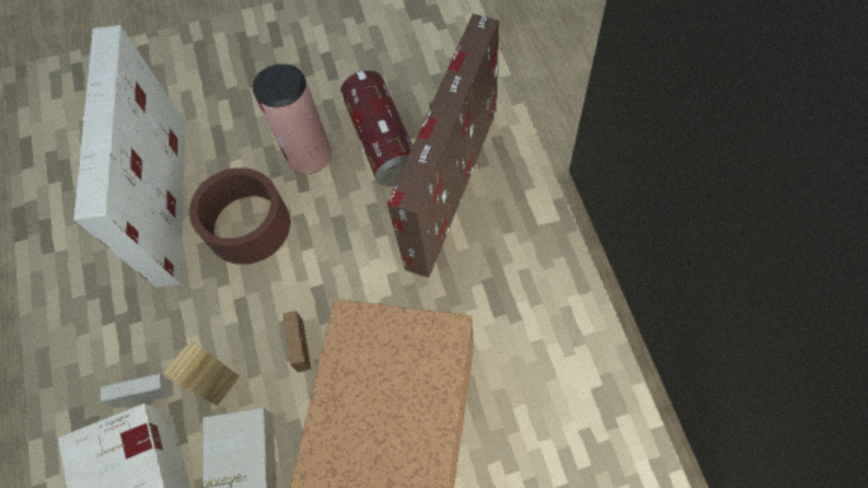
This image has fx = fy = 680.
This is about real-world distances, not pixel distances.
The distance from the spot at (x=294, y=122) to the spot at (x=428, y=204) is 18.0cm.
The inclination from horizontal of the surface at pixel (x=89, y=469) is 0 degrees.
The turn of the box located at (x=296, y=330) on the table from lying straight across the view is 77 degrees.
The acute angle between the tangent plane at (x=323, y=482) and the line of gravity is 90 degrees.
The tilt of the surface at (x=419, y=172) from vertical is 90 degrees.
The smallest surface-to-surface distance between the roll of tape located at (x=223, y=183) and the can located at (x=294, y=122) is 3.6cm.
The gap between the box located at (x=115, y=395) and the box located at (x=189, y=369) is 3.5cm.
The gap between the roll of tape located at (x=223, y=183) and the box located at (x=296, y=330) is 8.2cm.
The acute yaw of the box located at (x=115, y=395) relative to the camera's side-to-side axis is 12 degrees.
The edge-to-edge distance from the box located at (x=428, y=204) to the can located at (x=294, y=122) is 13.2cm.
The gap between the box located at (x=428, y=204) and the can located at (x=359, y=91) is 2.5cm.
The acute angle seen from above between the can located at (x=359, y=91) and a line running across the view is 69 degrees.
